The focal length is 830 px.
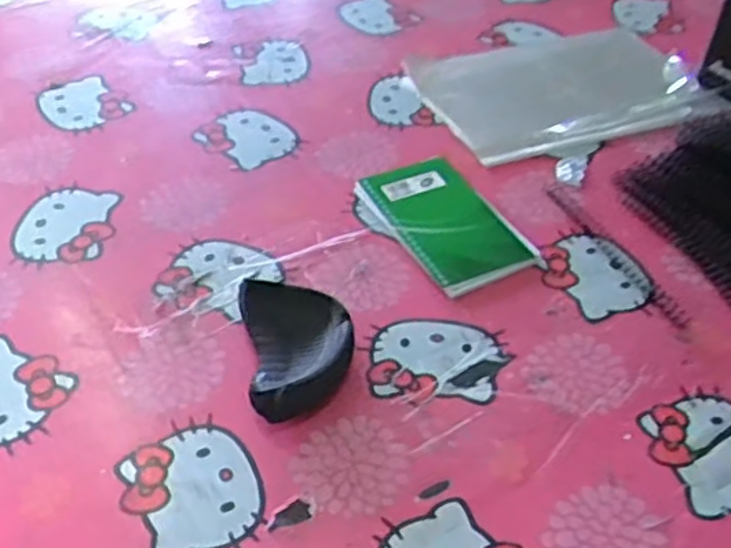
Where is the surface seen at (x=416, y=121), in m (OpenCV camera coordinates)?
(0.044, -0.133, 0.725)

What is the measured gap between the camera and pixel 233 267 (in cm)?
58.3

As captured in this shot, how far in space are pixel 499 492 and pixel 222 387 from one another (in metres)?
0.176

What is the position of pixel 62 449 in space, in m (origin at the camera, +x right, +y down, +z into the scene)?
(-0.177, 0.102, 0.474)

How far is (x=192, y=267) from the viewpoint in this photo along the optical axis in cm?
58.1

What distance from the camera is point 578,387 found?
0.530 m

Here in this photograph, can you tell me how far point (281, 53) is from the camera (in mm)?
794

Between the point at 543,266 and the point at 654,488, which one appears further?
the point at 543,266

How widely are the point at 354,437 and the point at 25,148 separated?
1.247 ft

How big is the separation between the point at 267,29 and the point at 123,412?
47.7 centimetres

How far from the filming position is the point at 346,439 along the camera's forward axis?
0.491 m

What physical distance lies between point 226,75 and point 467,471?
1.492 feet

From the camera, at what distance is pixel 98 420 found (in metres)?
0.488

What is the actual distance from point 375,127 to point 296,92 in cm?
8.5

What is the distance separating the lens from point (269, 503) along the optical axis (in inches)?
18.08

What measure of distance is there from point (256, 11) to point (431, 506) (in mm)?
581

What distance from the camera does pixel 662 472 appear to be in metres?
0.489

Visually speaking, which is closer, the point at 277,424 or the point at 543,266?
the point at 277,424

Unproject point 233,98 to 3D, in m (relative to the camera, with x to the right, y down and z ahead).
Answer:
(-0.119, -0.158, 0.740)

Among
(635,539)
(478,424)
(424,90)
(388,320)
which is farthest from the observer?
(424,90)

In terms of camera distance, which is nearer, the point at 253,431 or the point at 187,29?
the point at 253,431

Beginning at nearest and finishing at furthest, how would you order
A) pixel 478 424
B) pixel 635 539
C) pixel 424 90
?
pixel 635 539
pixel 478 424
pixel 424 90

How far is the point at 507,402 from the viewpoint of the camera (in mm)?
516
